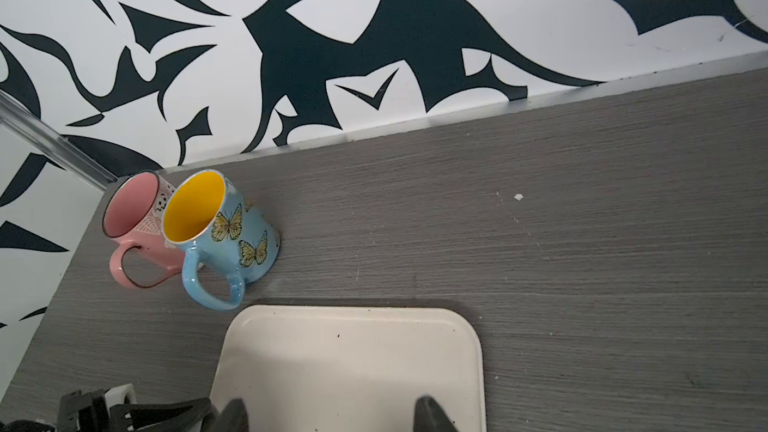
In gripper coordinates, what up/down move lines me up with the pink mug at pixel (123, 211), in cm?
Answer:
Down 12 cm.
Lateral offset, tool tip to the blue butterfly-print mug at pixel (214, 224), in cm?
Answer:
Left 12 cm.
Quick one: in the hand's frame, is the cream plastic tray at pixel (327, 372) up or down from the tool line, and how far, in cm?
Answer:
Down 21 cm.
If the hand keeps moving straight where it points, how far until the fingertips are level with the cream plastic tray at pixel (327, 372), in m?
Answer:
0.19 m.
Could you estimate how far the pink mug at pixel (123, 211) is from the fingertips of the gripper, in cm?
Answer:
44 cm.
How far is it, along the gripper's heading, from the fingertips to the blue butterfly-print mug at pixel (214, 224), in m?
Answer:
0.25 m.
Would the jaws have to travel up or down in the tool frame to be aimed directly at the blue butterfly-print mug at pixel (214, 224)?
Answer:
Down.
